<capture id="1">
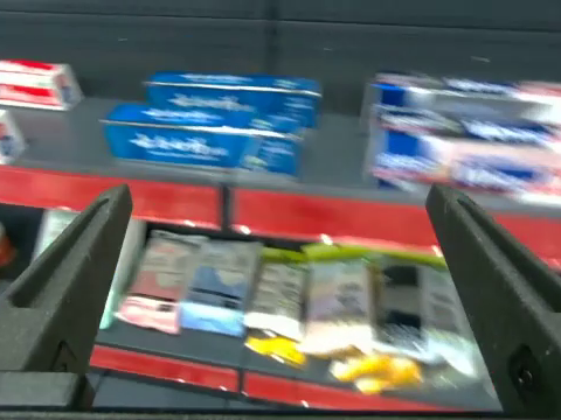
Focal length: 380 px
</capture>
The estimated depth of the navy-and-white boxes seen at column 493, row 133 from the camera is 12.7in.
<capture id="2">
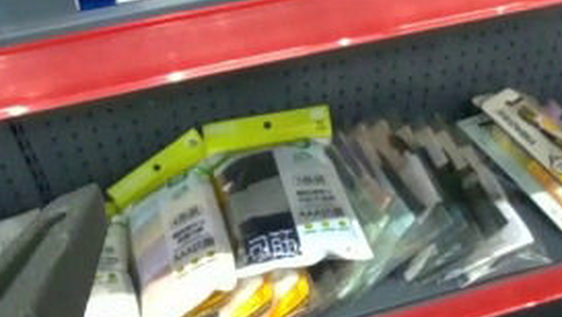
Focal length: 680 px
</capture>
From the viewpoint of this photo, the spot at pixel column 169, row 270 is 28.9in away.
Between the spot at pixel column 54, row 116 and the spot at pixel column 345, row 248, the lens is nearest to the spot at pixel column 345, row 248.
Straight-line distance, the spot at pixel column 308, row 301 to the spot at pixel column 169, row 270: 6.0in.
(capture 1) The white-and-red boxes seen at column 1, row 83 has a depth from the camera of 17.3in.
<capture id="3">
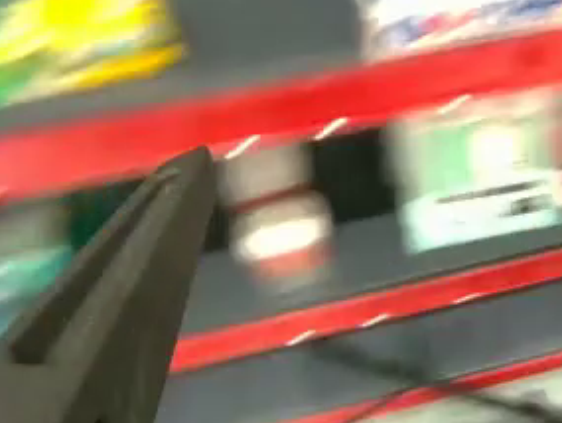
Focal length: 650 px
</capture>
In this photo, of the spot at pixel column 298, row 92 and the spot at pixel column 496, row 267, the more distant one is the spot at pixel column 496, row 267.
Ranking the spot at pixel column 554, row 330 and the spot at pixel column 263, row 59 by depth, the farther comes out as the spot at pixel column 554, row 330.
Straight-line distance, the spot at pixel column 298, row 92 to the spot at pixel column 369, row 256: 15.5in.
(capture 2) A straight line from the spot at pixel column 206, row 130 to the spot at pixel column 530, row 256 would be 15.9in long.
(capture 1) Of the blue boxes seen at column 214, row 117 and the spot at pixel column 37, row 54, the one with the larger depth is the spot at pixel column 37, row 54.
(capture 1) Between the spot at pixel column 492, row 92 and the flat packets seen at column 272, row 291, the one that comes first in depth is the spot at pixel column 492, row 92.
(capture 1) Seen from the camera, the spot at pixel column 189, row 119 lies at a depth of 13.6in.
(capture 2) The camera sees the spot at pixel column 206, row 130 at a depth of 33.0in.
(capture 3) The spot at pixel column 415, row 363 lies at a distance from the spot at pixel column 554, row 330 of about 9.7in.
